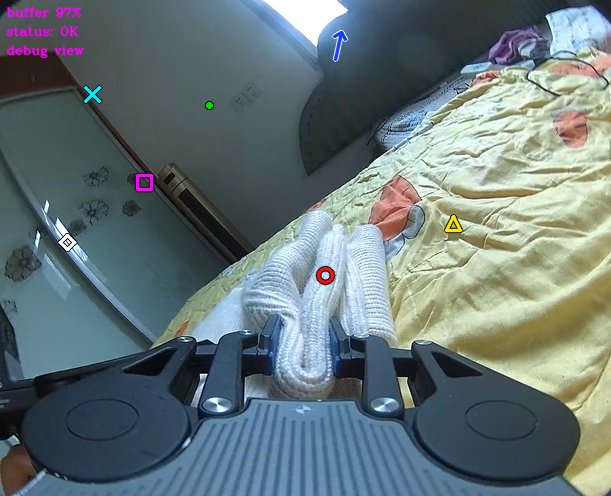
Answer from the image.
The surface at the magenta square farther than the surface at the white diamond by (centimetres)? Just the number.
59.8

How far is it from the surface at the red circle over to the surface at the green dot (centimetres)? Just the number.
151.5

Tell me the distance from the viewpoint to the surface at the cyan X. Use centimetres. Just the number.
132.6

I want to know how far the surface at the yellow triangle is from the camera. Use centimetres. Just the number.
22.5

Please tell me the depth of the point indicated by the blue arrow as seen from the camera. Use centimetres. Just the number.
103.7

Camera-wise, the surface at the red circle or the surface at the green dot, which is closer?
surface at the red circle

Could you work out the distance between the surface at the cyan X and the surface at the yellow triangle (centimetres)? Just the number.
220.1

